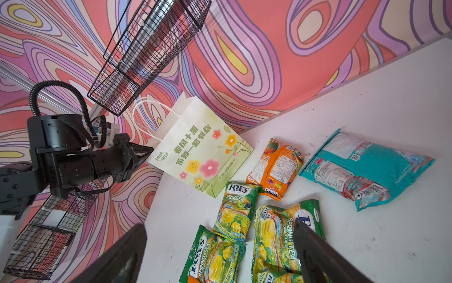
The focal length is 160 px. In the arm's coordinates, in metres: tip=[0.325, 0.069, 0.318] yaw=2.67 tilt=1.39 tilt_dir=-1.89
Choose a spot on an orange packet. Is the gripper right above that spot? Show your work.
Orange packet: at (276, 168)
Where the gripper would land: below the picture
Error right in the picture: about -0.015 m
Error up in the picture: about 0.228 m
Picture right, in the arm's axes = (cos(yaw), sin(yaw)) = (cos(2.67), sin(2.67)) = (-0.891, 0.454)
Picture up, in the arm's axes = (-sin(yaw), cos(yaw)) = (-0.454, -0.891)
Move = error right * picture right + error up * picture up = -0.015 * (-0.891, 0.454) + 0.228 * (-0.454, -0.891) = (-0.090, -0.210) m
Goal = tip + move = (0.325, 0.069) + (-0.090, -0.210) = (0.235, -0.141) m
Length of the move = sqrt((-0.090)^2 + (-0.210)^2) = 0.228 m
Lined up (within 0.02 m)? 0.228 >= 0.02, so no
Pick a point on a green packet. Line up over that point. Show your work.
Green packet: at (236, 212)
Where the gripper would land: below the picture
Error right in the picture: about -0.155 m
Error up in the picture: about 0.166 m
Picture right, in the arm's axes = (cos(yaw), sin(yaw)) = (cos(2.67), sin(2.67)) = (-0.891, 0.454)
Picture up, in the arm's axes = (-sin(yaw), cos(yaw)) = (-0.454, -0.891)
Move = error right * picture right + error up * picture up = -0.155 * (-0.891, 0.454) + 0.166 * (-0.454, -0.891) = (0.063, -0.218) m
Goal = tip + move = (0.325, 0.069) + (0.063, -0.218) = (0.388, -0.149) m
Length of the move = sqrt(0.063^2 + (-0.218)^2) = 0.227 m
Lined up to begin with (within 0.02 m)? 0.227 >= 0.02, so no
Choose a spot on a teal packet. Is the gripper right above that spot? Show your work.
Teal packet: at (368, 171)
Where the gripper would land: below the picture
Error right in the picture: about 0.133 m
Error up in the picture: about 0.143 m
Picture right, in the arm's axes = (cos(yaw), sin(yaw)) = (cos(2.67), sin(2.67)) = (-0.891, 0.454)
Picture up, in the arm's axes = (-sin(yaw), cos(yaw)) = (-0.454, -0.891)
Move = error right * picture right + error up * picture up = 0.133 * (-0.891, 0.454) + 0.143 * (-0.454, -0.891) = (-0.183, -0.067) m
Goal = tip + move = (0.325, 0.069) + (-0.183, -0.067) = (0.142, 0.002) m
Length of the move = sqrt((-0.183)^2 + (-0.067)^2) = 0.195 m
Lined up (within 0.02 m)? 0.195 >= 0.02, so no
